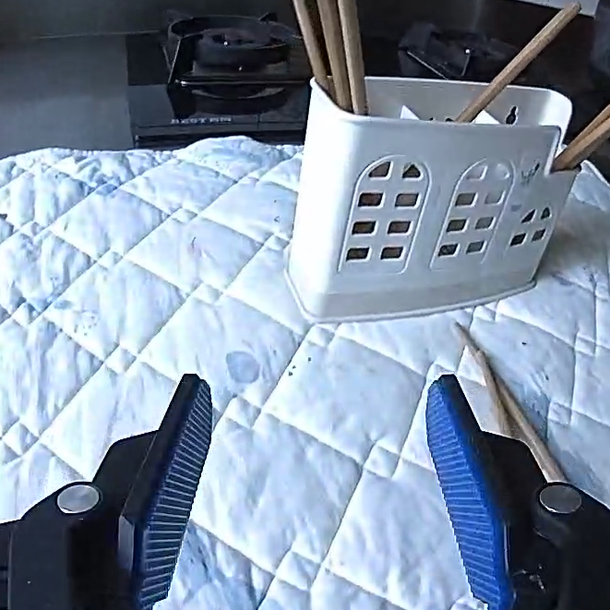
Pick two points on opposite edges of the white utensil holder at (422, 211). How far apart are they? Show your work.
True size ≈ 15.7 cm
Edges: (431, 79), (431, 312)
Size in pixels = 312 − 79 = 233 px
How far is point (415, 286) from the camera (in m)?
0.37
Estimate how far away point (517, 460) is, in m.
0.09
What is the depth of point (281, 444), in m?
0.28
